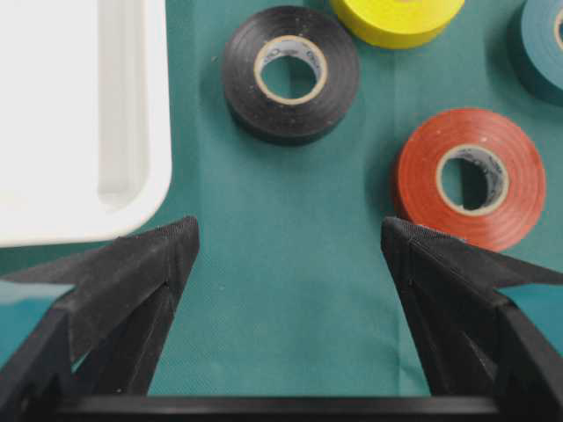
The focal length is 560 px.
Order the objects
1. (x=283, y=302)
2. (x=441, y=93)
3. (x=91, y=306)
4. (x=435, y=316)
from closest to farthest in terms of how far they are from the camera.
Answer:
1. (x=91, y=306)
2. (x=435, y=316)
3. (x=283, y=302)
4. (x=441, y=93)

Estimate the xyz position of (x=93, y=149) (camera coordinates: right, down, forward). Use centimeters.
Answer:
(-9.2, -3.0, 28.7)

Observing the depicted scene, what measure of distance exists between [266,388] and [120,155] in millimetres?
137

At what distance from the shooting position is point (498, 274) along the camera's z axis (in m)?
0.106

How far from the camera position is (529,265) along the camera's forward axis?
0.111 meters

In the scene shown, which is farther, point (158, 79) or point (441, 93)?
point (441, 93)

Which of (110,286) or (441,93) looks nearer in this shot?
(110,286)

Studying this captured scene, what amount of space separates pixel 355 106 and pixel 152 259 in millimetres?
195

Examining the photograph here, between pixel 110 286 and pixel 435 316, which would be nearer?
pixel 110 286

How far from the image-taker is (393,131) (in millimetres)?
299

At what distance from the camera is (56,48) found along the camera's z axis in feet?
0.967

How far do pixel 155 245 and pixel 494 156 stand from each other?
204 mm

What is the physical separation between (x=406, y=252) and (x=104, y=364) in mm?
79

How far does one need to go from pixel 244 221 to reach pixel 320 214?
3.9cm

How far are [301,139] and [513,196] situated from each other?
10.8 centimetres

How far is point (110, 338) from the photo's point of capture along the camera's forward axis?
0.440ft

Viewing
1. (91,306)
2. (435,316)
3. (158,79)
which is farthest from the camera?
(158,79)

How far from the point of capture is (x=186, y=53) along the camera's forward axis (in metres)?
0.299

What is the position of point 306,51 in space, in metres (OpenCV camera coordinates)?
(0.018, -0.081, 0.291)

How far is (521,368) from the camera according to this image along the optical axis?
0.085 m

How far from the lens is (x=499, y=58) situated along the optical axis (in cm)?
31.0

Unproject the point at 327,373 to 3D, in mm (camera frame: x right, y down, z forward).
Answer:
(27, 81, 273)

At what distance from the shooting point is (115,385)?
124 mm
